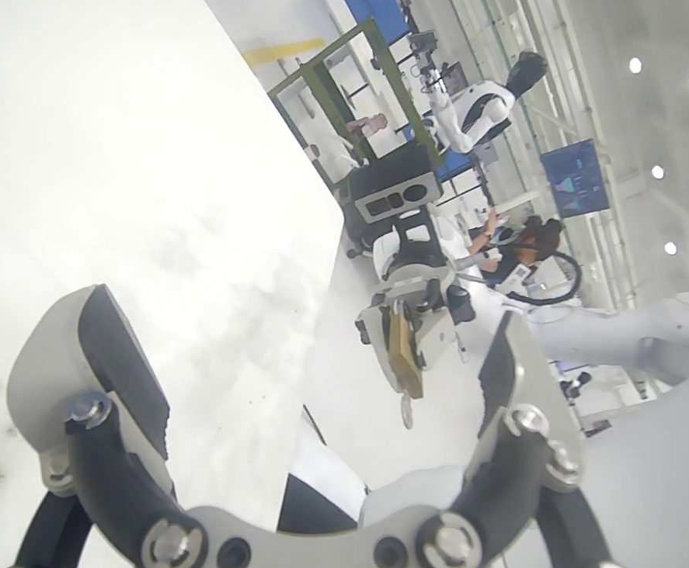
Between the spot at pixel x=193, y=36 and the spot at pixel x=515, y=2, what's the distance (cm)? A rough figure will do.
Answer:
about 528cm
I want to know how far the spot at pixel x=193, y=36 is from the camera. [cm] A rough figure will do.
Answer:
about 53cm
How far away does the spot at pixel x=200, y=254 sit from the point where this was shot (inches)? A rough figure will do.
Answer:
about 15in
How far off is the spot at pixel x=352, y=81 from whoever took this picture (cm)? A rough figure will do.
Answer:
about 255cm
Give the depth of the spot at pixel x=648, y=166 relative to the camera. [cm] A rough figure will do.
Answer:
about 466cm
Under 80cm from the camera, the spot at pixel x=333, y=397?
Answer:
no
